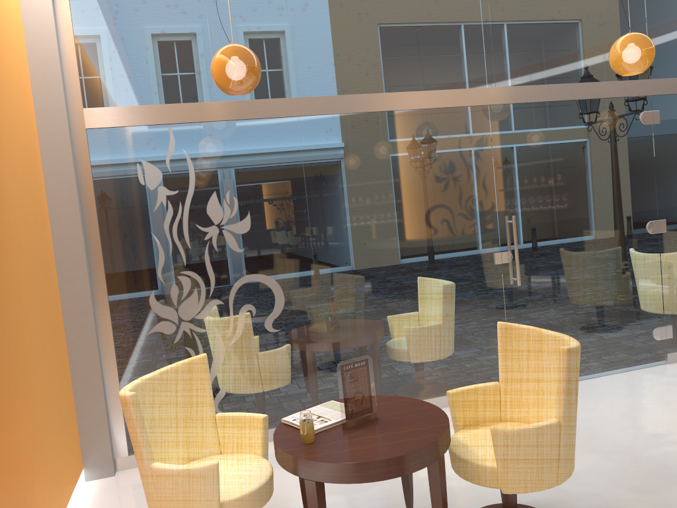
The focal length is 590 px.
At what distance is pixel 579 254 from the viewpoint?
17.2ft

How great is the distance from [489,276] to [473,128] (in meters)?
1.25

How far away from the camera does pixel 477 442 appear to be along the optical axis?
3.07 metres

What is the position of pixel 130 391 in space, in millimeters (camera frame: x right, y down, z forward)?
(-1009, 666, 2846)

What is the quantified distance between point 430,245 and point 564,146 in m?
1.52

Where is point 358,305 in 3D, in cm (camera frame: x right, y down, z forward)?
(16, 42, 473)

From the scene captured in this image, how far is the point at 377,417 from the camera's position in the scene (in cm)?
297

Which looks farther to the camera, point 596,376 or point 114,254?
point 596,376

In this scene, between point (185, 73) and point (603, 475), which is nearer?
point (603, 475)

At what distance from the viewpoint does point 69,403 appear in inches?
158

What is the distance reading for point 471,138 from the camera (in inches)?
194

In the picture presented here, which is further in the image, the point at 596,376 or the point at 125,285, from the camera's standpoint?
the point at 596,376

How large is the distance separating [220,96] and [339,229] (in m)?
1.36

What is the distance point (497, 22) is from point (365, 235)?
2.12 meters

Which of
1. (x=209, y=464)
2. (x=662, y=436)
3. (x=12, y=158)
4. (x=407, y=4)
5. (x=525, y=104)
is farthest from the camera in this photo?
(x=525, y=104)

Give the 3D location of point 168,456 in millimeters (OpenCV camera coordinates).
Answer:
(-901, 1076, 3114)

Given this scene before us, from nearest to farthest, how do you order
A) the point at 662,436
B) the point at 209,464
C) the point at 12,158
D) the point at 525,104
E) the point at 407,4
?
the point at 209,464 < the point at 12,158 < the point at 662,436 < the point at 407,4 < the point at 525,104

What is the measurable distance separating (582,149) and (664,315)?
1.78 meters

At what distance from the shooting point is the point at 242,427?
3.26 meters

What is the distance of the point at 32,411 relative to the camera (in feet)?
10.3

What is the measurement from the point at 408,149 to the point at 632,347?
2817 millimetres

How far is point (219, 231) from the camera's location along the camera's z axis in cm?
443

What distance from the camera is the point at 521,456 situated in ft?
8.86
